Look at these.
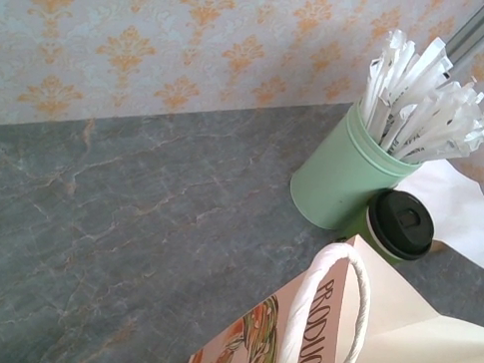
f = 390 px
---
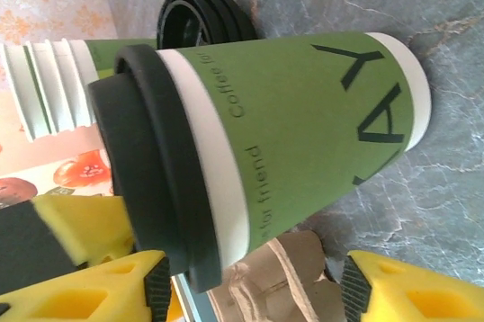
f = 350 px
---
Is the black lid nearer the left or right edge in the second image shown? left
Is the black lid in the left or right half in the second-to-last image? right
